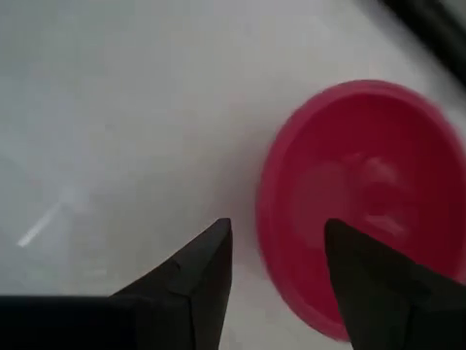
1. Determine whether the pink bowl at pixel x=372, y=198 is within 4.5 cm of the end-effector fingertips. Answer yes or no.
no
